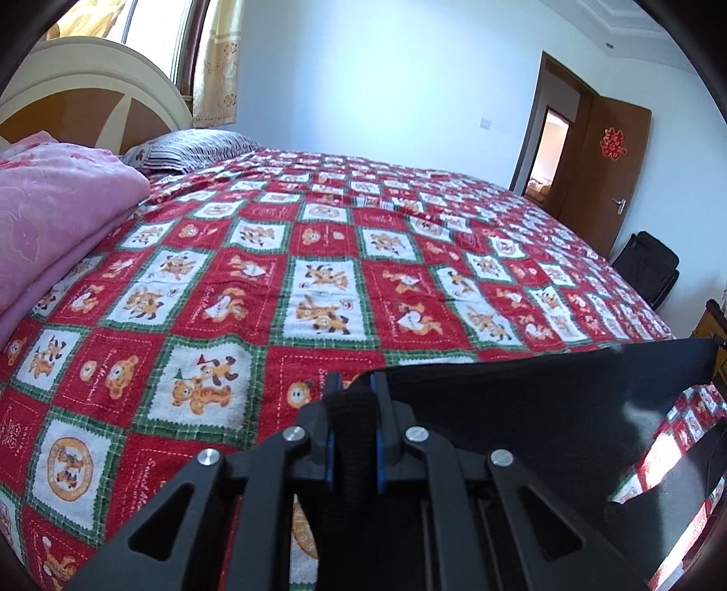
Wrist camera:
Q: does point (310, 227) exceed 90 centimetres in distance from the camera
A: no
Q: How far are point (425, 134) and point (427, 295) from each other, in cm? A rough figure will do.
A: My estimate is 225 centimetres.
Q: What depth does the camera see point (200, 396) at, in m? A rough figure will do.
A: Point (200, 396) sits about 0.16 metres away.
